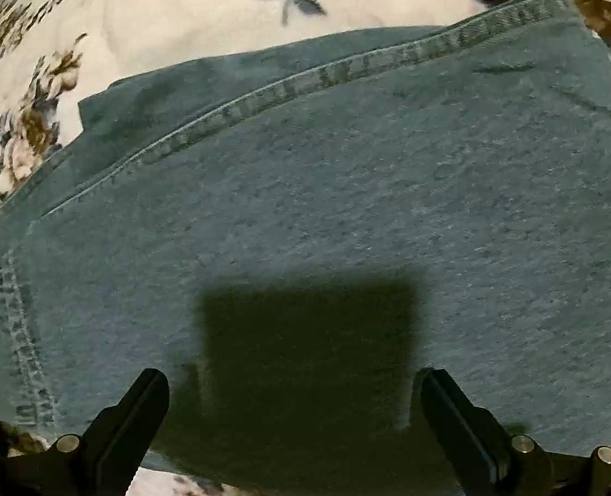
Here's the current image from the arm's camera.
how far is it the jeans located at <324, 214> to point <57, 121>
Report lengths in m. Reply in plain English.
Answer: 0.248 metres
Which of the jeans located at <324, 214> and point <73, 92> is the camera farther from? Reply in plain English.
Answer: The more distant is point <73, 92>.
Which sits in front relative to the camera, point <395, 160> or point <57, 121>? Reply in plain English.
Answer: Point <395, 160> is closer to the camera.
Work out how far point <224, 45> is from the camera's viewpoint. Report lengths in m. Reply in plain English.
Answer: The depth is 0.165 metres.
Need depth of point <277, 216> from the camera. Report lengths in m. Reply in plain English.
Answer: Maybe 0.145 metres.
